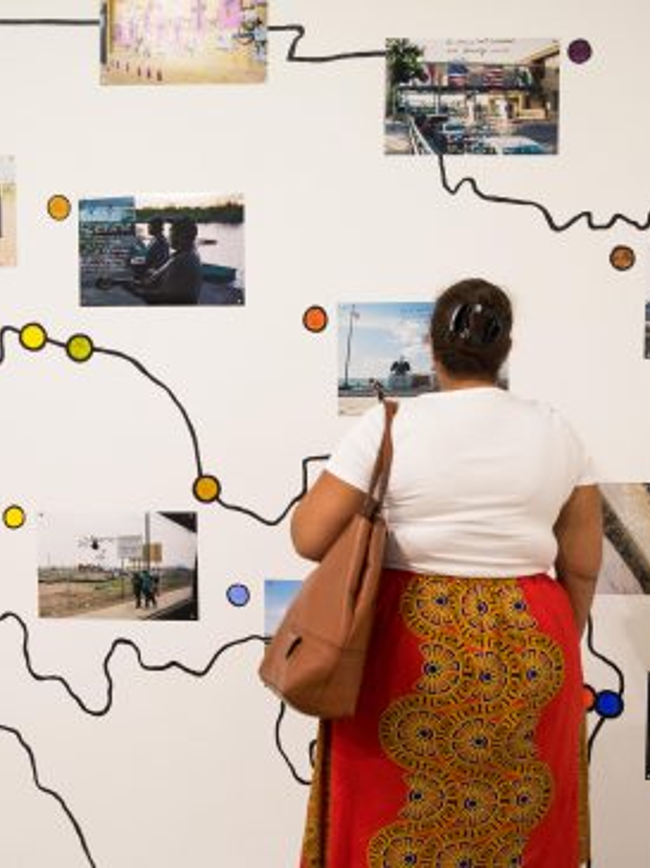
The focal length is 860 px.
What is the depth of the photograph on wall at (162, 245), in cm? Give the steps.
Endpoints: (79, 252), (244, 250)
Actual size: about 31.6 cm
Size in pixels = sqrt((244 - 79)^2 + (252 - 250)^2) = 165 px
Distance = focal length * actual size / size in pixels = 860 * 31.6 / 165 = 164.7 cm
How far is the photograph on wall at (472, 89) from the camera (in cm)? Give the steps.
Endpoints: (385, 95), (559, 97)
Actual size: about 32.3 cm
Size in pixels = sqrt((559 - 385)^2 + (97 - 95)^2) = 174 px
Distance = focal length * actual size / size in pixels = 860 * 32.3 / 174 = 159.6 cm
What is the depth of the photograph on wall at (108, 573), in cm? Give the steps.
Endpoints: (37, 566), (198, 566)
Actual size: about 31.5 cm
Size in pixels = 198 - 37 = 161 px
Distance = focal length * actual size / size in pixels = 860 * 31.5 / 161 = 168.3 cm
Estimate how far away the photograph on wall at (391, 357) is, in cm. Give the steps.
Endpoints: (355, 302), (355, 416)
Actual size: about 21.5 cm
Size in pixels = 416 - 302 = 114 px
Distance = focal length * actual size / size in pixels = 860 * 21.5 / 114 = 162.2 cm
